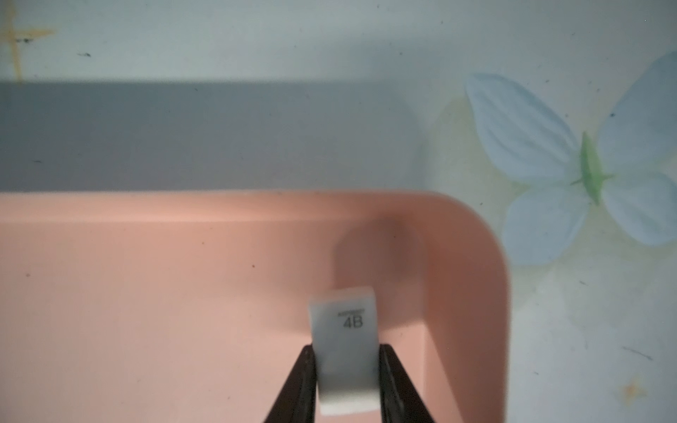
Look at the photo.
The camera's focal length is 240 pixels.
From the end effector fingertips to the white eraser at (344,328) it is 0.7 in.
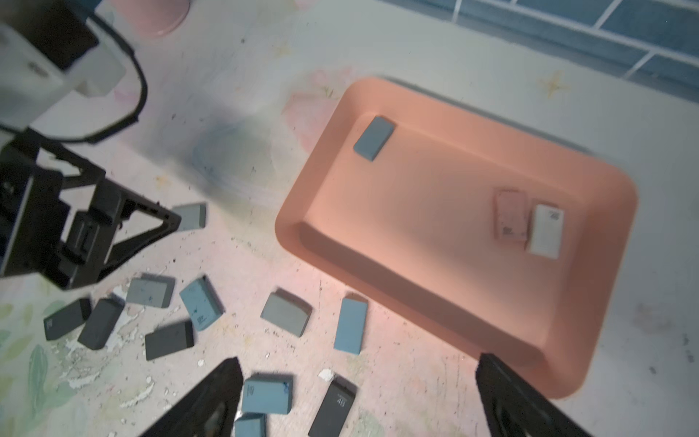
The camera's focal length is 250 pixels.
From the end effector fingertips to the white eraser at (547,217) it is 9.6 in.
